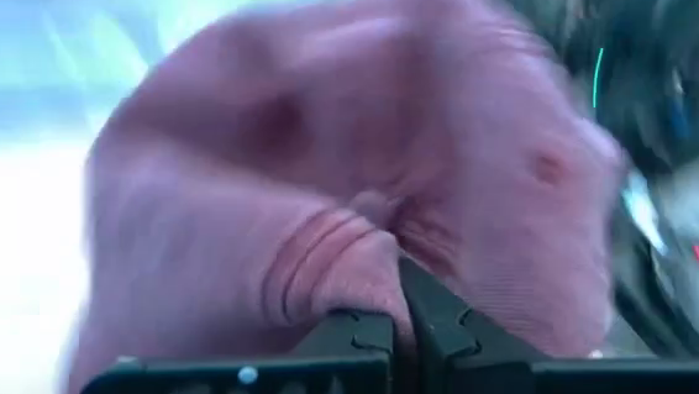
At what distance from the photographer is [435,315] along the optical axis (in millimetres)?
72

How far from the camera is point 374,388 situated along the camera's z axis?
36 mm

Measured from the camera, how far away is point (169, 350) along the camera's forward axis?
0.108 meters

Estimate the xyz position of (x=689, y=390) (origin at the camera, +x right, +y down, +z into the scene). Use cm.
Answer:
(3.1, 1.8, 3.5)

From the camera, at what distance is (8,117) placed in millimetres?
463

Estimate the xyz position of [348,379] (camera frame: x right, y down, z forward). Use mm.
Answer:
(0, 16, 35)

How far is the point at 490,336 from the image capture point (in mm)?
64

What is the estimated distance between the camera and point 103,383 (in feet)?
0.116

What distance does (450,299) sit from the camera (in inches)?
3.06

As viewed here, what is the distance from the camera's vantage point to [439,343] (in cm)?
6.4

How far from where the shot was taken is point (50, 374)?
0.347m

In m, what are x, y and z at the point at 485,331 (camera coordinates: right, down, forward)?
(0.023, 0.022, 0.065)
